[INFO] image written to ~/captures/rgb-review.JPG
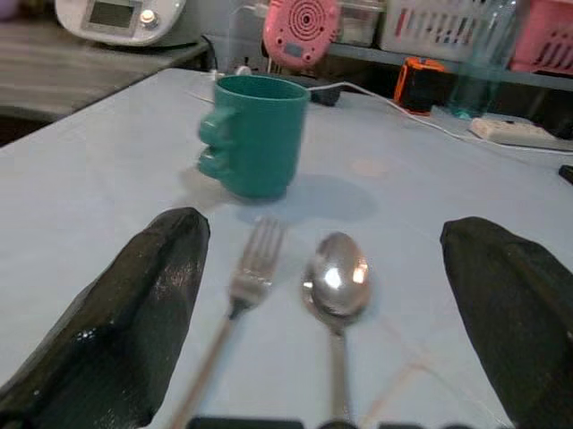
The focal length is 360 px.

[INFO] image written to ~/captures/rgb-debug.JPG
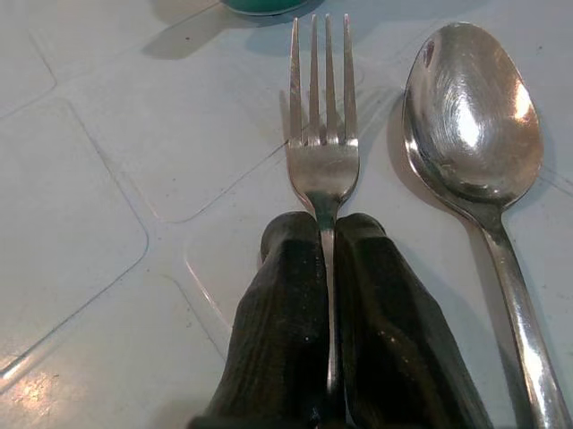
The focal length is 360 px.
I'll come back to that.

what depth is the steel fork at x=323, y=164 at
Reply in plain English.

The distance from the camera to the steel fork at x=323, y=164 is 120 millimeters.

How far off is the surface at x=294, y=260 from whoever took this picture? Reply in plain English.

From the viewpoint of this photo, the surface at x=294, y=260 is 73 millimeters away.

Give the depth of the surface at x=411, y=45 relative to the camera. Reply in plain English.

The z-distance from the camera to the surface at x=411, y=45 is 149 millimeters.

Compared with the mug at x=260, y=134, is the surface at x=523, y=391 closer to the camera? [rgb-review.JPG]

yes

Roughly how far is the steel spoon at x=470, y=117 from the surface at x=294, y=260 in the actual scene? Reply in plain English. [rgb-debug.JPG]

The vector from the steel spoon at x=470, y=117 to the surface at x=294, y=260 has a length of 75 millimeters.

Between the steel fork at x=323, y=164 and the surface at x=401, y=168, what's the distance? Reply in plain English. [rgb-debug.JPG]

Measured in 3D, the distance from the steel fork at x=323, y=164 to the surface at x=401, y=168 is 25 millimeters.

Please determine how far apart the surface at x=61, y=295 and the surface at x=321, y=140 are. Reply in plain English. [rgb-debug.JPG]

Going straight from the surface at x=61, y=295 to the surface at x=321, y=140 covers 95 millimeters.

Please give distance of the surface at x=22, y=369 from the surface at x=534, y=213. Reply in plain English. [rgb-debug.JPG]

The surface at x=534, y=213 lies at a distance from the surface at x=22, y=369 of about 150 millimeters.

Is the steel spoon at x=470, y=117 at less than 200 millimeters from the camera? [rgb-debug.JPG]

yes

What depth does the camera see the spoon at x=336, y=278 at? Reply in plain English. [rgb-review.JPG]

The camera sees the spoon at x=336, y=278 at a depth of 219 millimeters.

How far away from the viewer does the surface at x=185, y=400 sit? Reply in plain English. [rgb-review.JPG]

From where the picture was taken, the surface at x=185, y=400 is about 161 millimeters away.

